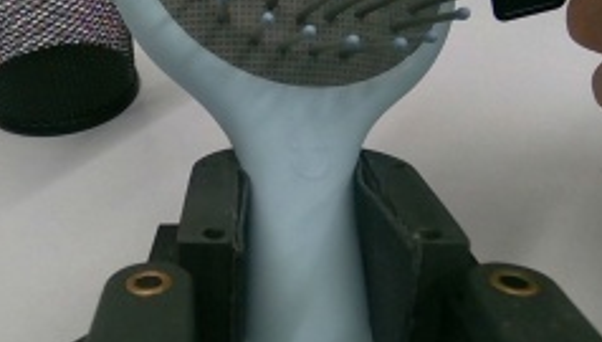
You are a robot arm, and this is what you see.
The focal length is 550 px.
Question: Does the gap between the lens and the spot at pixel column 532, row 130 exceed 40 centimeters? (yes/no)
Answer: no

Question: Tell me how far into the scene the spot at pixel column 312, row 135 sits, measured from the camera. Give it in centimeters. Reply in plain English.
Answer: From the viewpoint of this photo, the spot at pixel column 312, row 135 is 9.4 centimeters away.

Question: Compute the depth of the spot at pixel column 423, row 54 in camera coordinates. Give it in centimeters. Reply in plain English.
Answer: The range from the camera to the spot at pixel column 423, row 54 is 9.7 centimeters.

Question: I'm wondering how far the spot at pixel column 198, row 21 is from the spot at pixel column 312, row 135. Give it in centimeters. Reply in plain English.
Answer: The distance from the spot at pixel column 312, row 135 to the spot at pixel column 198, row 21 is 2.7 centimeters.

